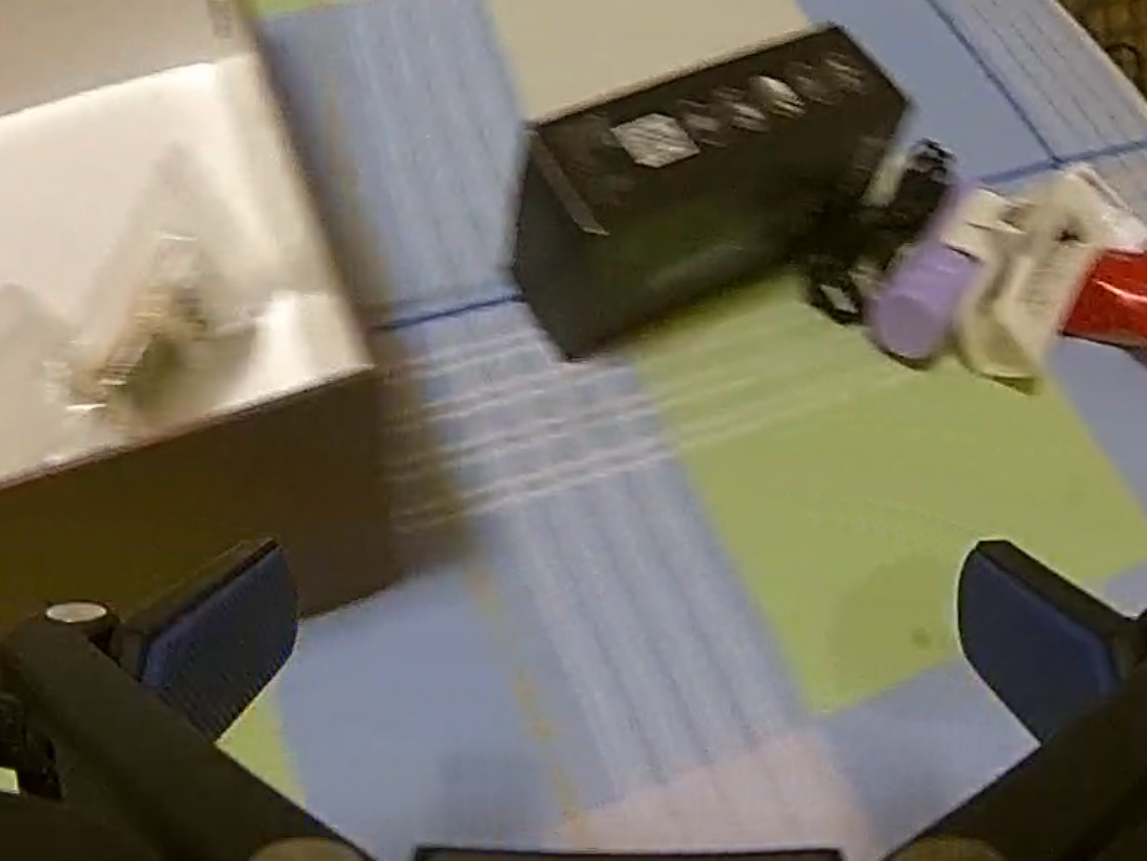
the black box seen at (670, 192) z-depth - 12.7 in
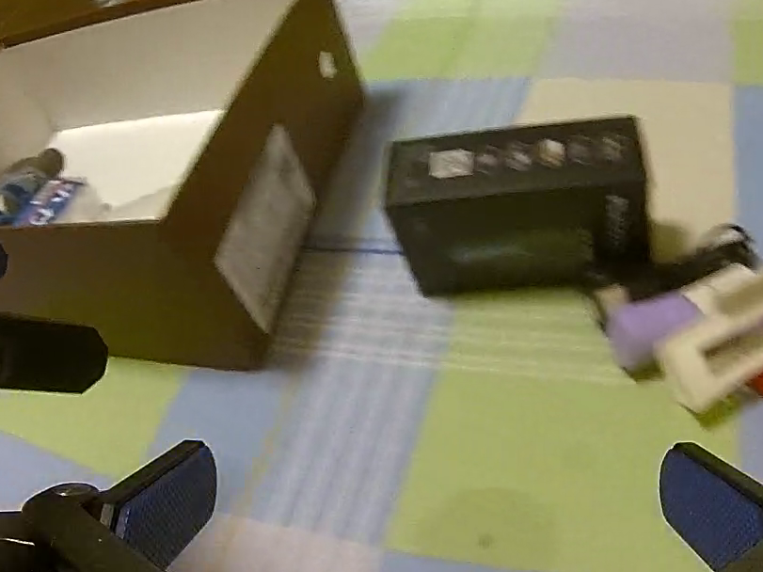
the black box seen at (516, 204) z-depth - 12.9 in
